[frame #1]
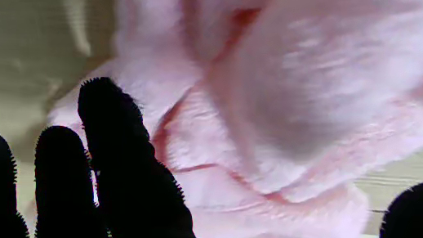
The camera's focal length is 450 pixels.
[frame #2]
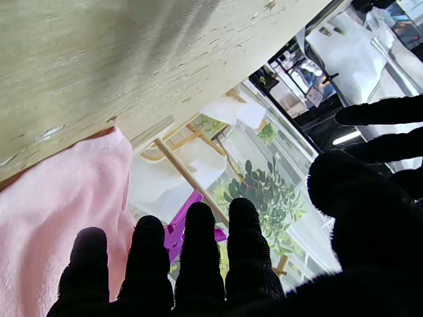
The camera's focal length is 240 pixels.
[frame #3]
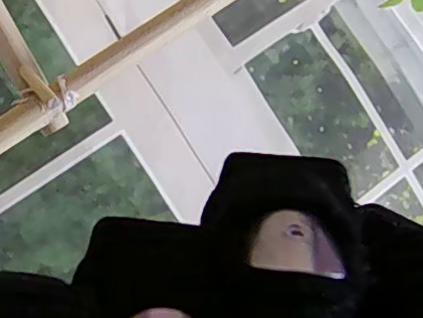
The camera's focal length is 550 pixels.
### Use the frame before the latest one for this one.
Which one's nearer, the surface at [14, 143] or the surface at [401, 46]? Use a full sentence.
Weighing the surface at [14, 143] against the surface at [401, 46] for camera distance, the nearer is the surface at [14, 143].

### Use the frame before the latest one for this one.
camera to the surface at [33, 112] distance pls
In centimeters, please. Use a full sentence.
The camera's distance to the surface at [33, 112] comes out to 13.1cm.

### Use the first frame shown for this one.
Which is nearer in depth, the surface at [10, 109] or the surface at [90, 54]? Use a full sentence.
Of the surface at [10, 109] and the surface at [90, 54], the one in front from the camera's view is the surface at [90, 54].

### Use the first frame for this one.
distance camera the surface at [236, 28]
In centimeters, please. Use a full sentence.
Along the camera's viewing axis, the surface at [236, 28] is 12.5cm out.

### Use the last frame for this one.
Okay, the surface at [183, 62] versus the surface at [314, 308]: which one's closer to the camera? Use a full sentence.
Depth-wise, of the surface at [183, 62] and the surface at [314, 308], the nearer is the surface at [314, 308].

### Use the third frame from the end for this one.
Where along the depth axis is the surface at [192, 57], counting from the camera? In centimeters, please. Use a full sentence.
The picture puts the surface at [192, 57] at a depth of 14.1cm.

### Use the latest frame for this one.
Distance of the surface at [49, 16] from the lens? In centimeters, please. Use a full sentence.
The z-distance from the camera to the surface at [49, 16] is 48.7cm.

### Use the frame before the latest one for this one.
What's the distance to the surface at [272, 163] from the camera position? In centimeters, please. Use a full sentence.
The surface at [272, 163] sits 87.7cm from the camera.

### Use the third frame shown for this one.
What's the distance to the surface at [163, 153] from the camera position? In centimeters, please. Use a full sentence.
The camera depth at the surface at [163, 153] is 51.1cm.

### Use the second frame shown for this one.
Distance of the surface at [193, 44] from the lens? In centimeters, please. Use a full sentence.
The surface at [193, 44] lies at roughly 22.3cm from the camera.

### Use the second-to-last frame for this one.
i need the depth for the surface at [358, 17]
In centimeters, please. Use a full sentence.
Measured from the camera, the surface at [358, 17] is 180.3cm away.

